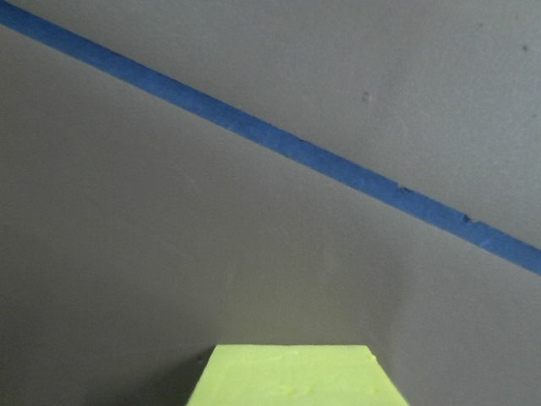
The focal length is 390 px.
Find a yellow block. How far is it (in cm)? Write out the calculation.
Pixel: (243, 375)
Edge pixels: (201, 375), (386, 375)
Size in pixels = 386 - 201 = 185 px
Physical size: about 6.1 cm
Depth = focal length * physical size / size in pixels = 390 * 6.1 / 185 = 12.9 cm
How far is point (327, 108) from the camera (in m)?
0.166
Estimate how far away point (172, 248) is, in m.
0.165
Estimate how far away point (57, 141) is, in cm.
16.7
